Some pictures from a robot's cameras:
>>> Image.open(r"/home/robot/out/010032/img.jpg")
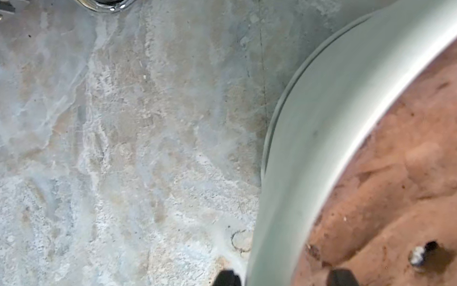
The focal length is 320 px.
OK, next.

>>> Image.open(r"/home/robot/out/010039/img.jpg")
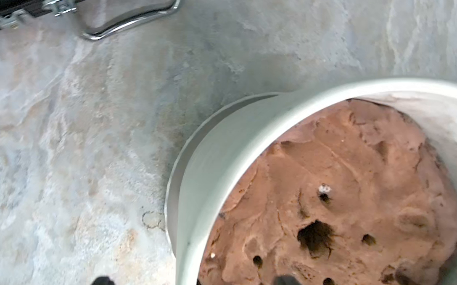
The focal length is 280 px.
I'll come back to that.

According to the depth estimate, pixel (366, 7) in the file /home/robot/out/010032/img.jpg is 199 mm from the camera.
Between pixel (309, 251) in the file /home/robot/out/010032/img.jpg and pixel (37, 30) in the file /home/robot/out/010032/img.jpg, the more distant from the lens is pixel (37, 30) in the file /home/robot/out/010032/img.jpg.
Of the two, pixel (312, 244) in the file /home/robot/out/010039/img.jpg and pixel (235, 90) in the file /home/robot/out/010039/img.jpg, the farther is pixel (235, 90) in the file /home/robot/out/010039/img.jpg.
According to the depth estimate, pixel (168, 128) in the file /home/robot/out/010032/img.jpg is 243 mm from the camera.
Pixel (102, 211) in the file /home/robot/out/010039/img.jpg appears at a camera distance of 278 mm.
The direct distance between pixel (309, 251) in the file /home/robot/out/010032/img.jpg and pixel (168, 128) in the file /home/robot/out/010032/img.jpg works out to 153 mm.
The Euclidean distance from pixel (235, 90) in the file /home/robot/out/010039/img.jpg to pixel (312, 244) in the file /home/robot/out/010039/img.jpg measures 153 mm.
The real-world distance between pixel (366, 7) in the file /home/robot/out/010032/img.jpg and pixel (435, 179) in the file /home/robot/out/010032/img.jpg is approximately 138 mm.
